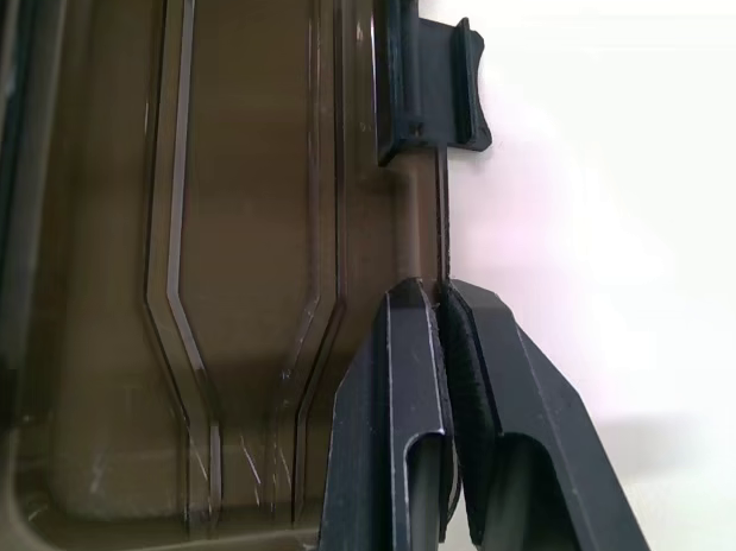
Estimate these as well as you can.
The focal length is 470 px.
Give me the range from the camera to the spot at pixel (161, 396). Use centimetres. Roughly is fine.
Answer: 9
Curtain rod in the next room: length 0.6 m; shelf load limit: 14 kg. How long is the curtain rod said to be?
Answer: 0.6 m
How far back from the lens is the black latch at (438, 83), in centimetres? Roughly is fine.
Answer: 11
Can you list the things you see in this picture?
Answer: Translucent brown plastic case, black latch, dark gripper jaws, white surface
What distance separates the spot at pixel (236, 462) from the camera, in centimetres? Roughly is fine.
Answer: 9
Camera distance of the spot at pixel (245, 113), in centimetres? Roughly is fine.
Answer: 10
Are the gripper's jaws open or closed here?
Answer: The gripper is nearly closed, with its jaws pinched around the edge of the plastic.
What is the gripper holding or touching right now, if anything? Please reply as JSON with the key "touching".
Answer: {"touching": "edge of a translucent brown plastic lid or case"}
